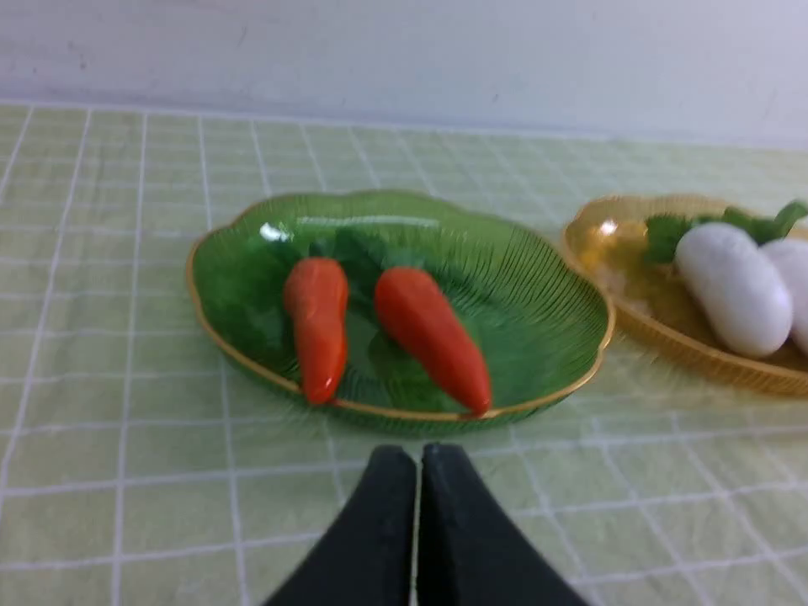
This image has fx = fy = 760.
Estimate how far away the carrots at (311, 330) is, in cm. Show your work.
Actual size ≈ 2.7 cm
Endpoints: (293, 330), (345, 330)
Apparent size = 345 - 293 = 52 px
Depth = focal length * actual size / apparent size = 760 * 2.7 / 52 = 39.5 cm
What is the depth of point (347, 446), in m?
0.376
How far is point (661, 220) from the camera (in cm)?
58.7
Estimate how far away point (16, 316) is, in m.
0.428
